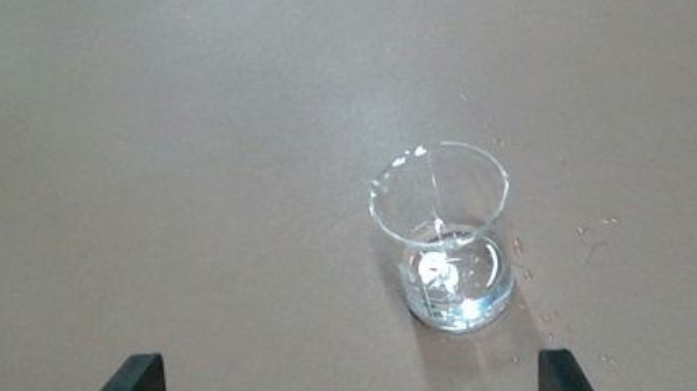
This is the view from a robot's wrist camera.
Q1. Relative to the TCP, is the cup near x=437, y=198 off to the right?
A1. Yes.

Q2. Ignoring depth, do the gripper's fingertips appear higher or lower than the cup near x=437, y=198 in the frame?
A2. Lower.

